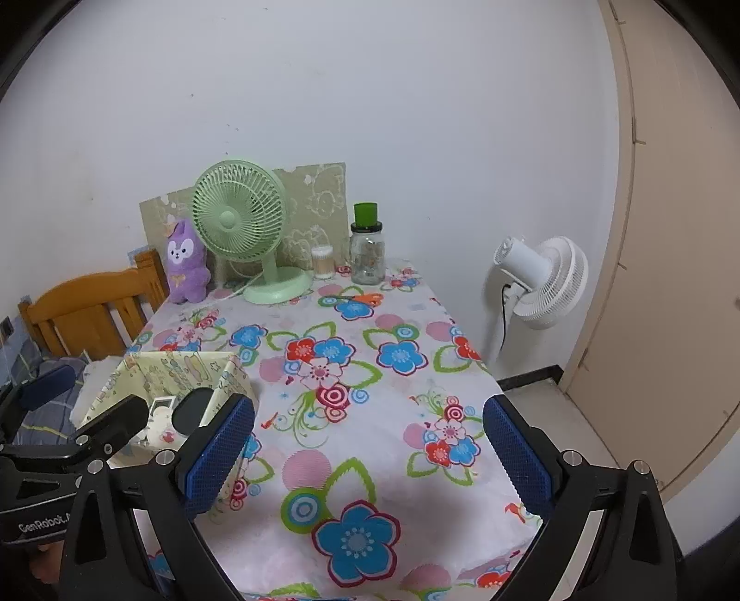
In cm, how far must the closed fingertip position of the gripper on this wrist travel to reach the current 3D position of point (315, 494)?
21.4

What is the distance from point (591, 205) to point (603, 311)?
1.512 ft

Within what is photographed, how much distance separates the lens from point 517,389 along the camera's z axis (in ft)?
4.24

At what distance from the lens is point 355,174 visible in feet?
2.21

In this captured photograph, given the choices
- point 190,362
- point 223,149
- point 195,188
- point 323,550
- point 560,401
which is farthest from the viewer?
point 560,401

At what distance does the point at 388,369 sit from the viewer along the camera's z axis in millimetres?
434

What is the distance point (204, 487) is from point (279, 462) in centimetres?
26.9

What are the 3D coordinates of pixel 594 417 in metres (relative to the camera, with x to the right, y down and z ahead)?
(1.094, 0.487, 0.988)

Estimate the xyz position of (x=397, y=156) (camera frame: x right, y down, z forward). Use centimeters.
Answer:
(7.6, -41.9, 65.8)

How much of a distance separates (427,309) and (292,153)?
505mm

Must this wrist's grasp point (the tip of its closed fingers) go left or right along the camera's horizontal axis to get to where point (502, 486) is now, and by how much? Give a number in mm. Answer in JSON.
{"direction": "right", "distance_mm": 150}

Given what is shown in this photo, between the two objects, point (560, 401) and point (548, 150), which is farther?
point (560, 401)

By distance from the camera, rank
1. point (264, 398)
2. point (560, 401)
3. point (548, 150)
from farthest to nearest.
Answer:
1. point (560, 401)
2. point (548, 150)
3. point (264, 398)

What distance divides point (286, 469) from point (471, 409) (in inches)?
9.79

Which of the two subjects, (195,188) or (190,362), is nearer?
(190,362)

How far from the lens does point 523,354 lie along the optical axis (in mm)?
1151

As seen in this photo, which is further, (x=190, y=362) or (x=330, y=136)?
(x=330, y=136)

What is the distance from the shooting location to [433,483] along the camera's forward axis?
269 millimetres

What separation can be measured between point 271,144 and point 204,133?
7.55 inches

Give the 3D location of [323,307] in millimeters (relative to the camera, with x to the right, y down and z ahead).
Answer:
(-95, -19, 601)

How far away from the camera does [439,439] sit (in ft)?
1.04

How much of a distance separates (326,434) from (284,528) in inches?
5.27

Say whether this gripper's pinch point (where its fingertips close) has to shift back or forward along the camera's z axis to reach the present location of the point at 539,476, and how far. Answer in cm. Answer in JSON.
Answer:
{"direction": "back", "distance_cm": 6.8}

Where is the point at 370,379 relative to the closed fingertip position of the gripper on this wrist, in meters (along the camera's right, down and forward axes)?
(0.003, 0.057, 0.287)

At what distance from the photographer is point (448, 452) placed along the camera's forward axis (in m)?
0.30

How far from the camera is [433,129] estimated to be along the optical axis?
2.053ft

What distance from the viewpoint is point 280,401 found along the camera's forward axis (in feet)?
1.25
